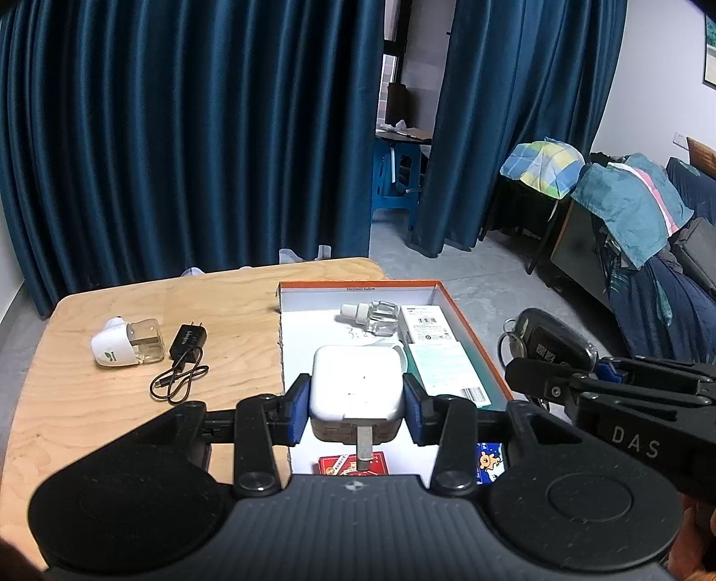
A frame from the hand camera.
Query: If the red pack @ (329,465) and the white charger block @ (356,384) were towed in a line straight toward the camera, would the red pack @ (329,465) be in front?
(1) no (2) yes
Result: 1
Query: Rebuilding this photo as paper cutout layers, should the red pack @ (329,465) be placed behind the white charger block @ (356,384)?
(1) yes (2) no
Result: 1
